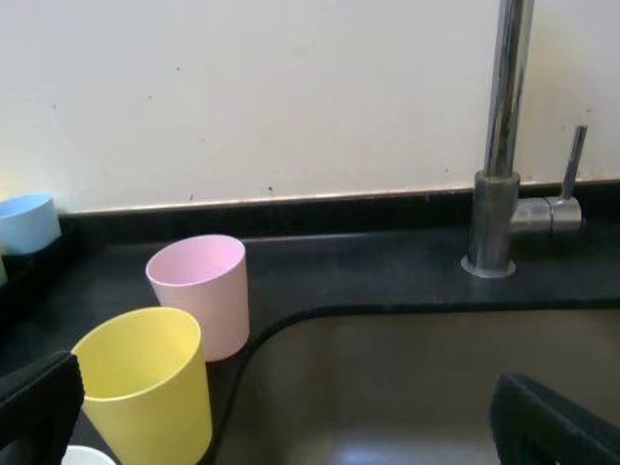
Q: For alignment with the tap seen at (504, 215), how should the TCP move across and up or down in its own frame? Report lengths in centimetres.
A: right 18.6cm, then down 8.4cm
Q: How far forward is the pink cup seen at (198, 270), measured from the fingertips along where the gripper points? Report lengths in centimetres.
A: 22.3cm
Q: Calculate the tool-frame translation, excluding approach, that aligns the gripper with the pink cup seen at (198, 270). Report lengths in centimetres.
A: left 7.8cm, then down 11.8cm
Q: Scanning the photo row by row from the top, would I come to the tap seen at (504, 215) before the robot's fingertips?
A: yes
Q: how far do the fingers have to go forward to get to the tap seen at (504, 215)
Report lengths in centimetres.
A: 26.4cm
